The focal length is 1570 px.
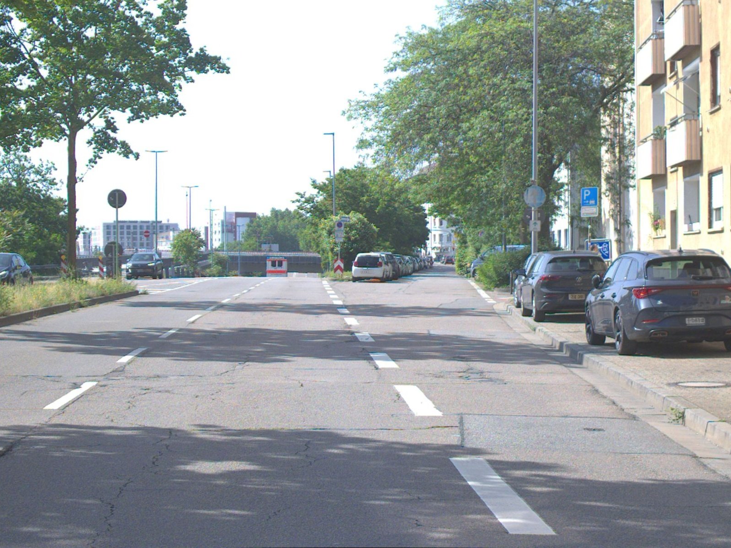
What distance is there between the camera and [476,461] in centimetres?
1139

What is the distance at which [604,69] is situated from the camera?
65.5 meters

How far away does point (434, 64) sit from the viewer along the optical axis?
65386 mm

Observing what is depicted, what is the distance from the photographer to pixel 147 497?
31.0 ft

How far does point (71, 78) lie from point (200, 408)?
31685 mm

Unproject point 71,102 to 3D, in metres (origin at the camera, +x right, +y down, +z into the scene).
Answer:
(-7.63, -4.44, 40.63)

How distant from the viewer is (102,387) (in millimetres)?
16706

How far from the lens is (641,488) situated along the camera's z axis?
34.1 ft

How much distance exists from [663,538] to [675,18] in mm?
39577

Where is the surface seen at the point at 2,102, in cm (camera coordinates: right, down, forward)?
(-983, -464, 4236)

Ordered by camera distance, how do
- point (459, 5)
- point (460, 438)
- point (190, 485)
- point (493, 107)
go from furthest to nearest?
point (459, 5) > point (493, 107) > point (460, 438) > point (190, 485)

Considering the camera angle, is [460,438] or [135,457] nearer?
[135,457]

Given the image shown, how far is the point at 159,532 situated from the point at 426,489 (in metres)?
2.26

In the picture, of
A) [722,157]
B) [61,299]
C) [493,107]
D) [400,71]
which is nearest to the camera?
[61,299]

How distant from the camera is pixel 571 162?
2288 inches

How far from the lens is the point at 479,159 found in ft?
243

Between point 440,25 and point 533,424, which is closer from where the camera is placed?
point 533,424

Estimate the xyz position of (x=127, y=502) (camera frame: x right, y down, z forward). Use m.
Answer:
(-1.42, 1.36, 9.36)

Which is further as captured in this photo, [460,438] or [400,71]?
[400,71]

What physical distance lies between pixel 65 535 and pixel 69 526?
31 centimetres

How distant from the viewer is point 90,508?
9.05 m

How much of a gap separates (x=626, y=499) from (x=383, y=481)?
163cm

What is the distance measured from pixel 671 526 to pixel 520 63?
52025mm
